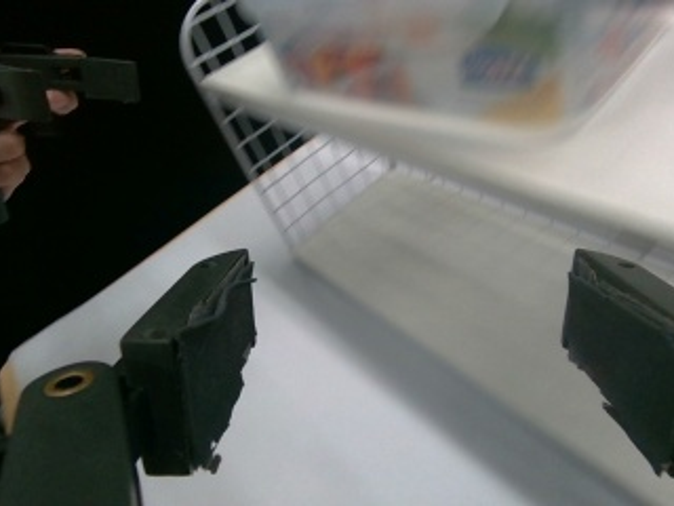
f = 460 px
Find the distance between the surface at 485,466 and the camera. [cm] It's roughly 29 cm from the lens.
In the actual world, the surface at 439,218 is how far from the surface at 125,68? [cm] It's about 30 cm.
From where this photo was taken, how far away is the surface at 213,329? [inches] Close to 3 in.
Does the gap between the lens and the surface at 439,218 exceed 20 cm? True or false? True
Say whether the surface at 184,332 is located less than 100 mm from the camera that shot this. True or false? True
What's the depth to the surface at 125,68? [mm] 290 mm.
